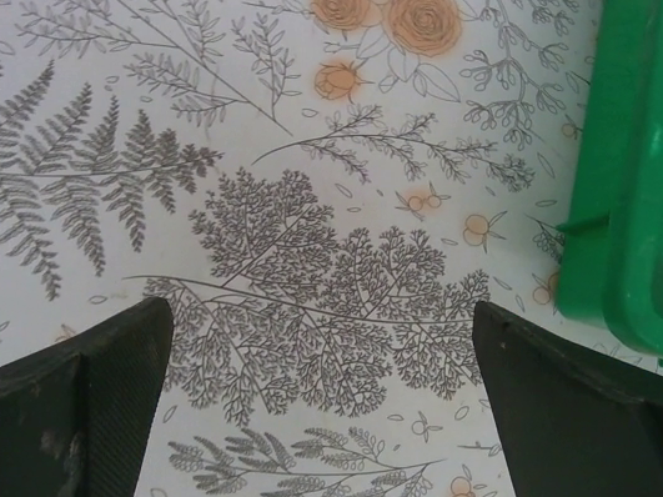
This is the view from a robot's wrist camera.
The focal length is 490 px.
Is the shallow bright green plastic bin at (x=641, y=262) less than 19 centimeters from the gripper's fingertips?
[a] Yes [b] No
[a] Yes

